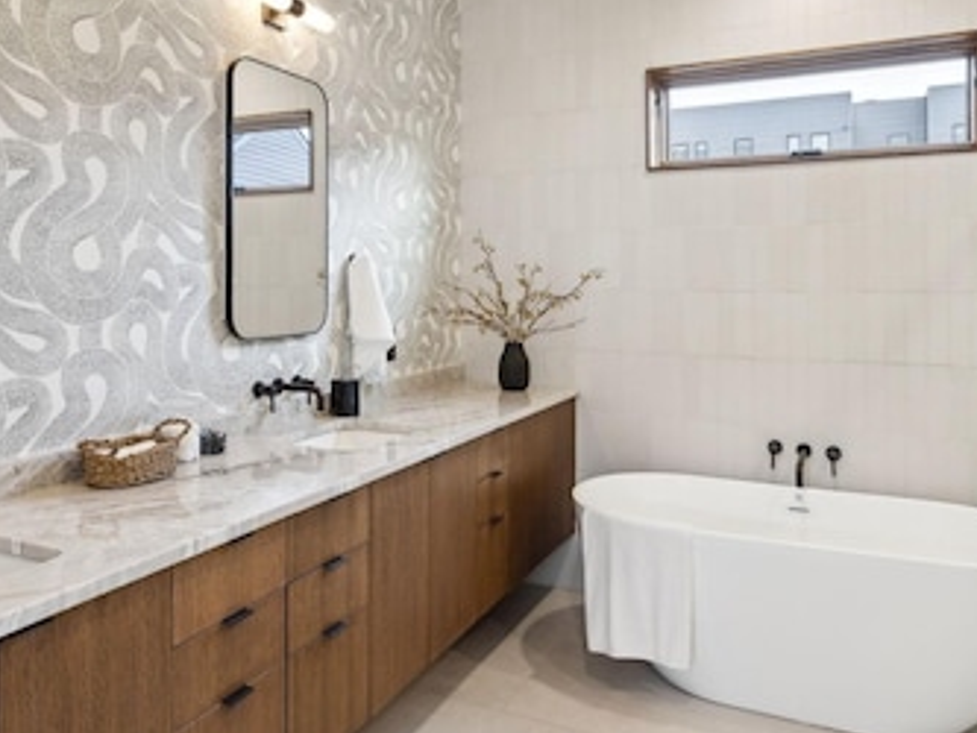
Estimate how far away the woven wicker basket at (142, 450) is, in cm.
197.8
